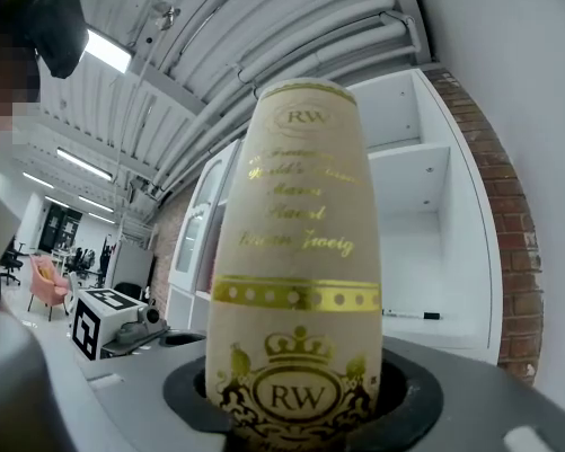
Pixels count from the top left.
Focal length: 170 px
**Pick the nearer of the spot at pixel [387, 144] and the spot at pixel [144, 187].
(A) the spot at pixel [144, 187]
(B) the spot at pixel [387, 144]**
(B)

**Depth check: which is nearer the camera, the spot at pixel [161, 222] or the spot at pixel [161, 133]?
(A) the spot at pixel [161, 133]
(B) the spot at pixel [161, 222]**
(A)

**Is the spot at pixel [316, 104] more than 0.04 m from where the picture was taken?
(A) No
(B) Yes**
(B)

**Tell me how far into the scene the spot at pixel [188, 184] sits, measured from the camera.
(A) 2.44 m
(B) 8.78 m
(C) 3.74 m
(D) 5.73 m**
(A)

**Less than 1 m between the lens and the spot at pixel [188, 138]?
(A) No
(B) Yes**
(A)

